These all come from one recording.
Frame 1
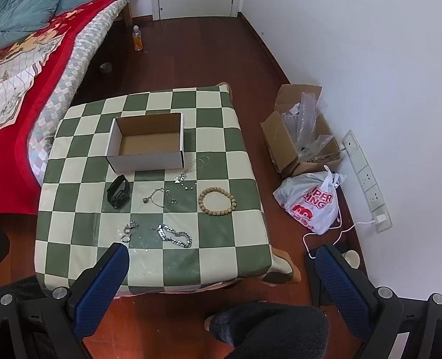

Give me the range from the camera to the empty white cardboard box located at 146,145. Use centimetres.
55.0

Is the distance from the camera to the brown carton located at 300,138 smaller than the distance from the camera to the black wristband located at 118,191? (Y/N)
N.

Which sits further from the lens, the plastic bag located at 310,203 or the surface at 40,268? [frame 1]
plastic bag located at 310,203

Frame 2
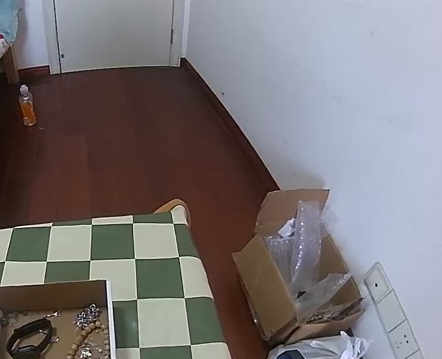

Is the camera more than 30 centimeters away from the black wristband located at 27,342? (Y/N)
Y.

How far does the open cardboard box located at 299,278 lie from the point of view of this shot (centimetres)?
100.0

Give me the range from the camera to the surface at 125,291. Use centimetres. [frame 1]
39.3

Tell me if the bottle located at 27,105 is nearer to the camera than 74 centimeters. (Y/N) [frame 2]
N.

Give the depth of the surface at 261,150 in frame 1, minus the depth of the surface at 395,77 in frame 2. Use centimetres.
37.2

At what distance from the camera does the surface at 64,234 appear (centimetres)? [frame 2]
54.2

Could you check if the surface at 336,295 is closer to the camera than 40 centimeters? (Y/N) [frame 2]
N.

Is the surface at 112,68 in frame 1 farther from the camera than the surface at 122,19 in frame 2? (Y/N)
N.

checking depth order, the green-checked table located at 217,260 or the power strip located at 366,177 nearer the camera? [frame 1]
green-checked table

